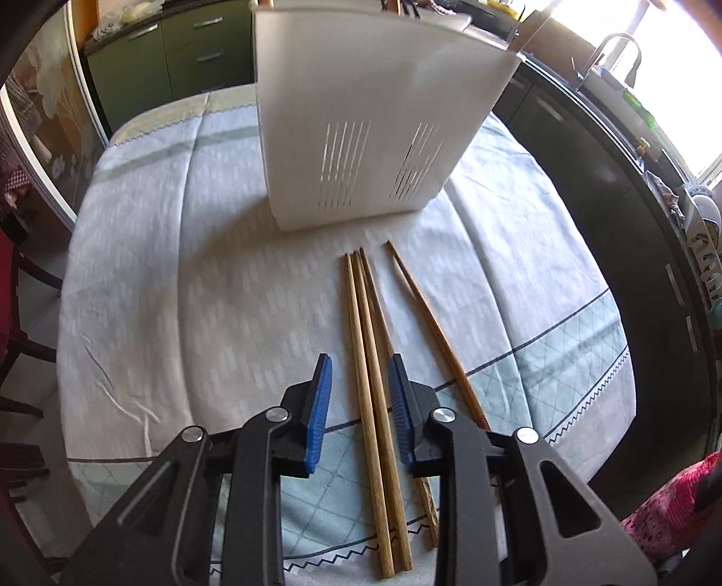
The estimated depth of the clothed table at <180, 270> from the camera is 17.2 centimetres.
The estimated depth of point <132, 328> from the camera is 14.9 centimetres.
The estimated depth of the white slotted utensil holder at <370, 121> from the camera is 12.3 centimetres.
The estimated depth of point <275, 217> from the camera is 18.1 centimetres.
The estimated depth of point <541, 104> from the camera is 52.3 centimetres.
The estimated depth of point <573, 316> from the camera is 22.6 centimetres.
